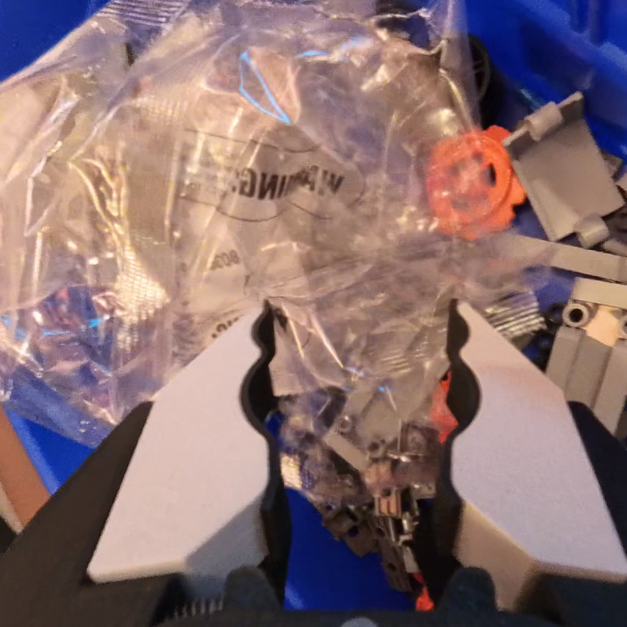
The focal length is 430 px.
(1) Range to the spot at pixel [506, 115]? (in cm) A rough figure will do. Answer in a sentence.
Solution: The spot at pixel [506, 115] lies at roughly 16 cm from the camera.
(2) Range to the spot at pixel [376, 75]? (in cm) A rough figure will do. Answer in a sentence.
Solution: The spot at pixel [376, 75] lies at roughly 13 cm from the camera.
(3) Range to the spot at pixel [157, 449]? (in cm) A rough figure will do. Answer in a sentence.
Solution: The spot at pixel [157, 449] lies at roughly 8 cm from the camera.
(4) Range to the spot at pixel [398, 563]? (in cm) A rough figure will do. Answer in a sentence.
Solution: The spot at pixel [398, 563] lies at roughly 18 cm from the camera.
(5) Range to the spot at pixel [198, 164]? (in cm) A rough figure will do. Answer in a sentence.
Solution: The spot at pixel [198, 164] lies at roughly 13 cm from the camera.
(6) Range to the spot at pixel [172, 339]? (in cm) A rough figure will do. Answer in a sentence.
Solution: The spot at pixel [172, 339] lies at roughly 14 cm from the camera.
